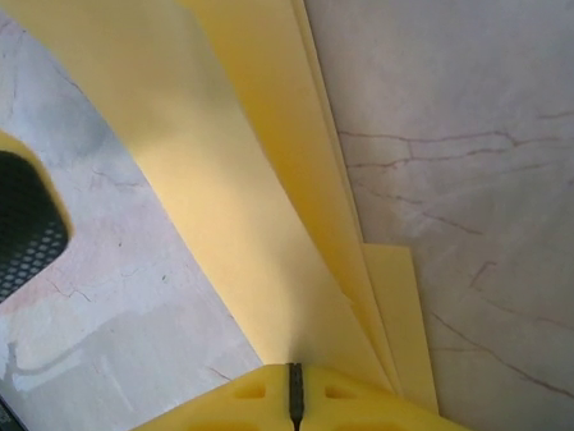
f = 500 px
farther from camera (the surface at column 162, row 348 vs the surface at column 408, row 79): the surface at column 162, row 348
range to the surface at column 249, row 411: 7.2 centimetres
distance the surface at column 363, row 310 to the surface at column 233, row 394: 2.4 centimetres
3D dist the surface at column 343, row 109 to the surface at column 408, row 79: 1.1 centimetres
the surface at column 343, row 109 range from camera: 6.9 centimetres
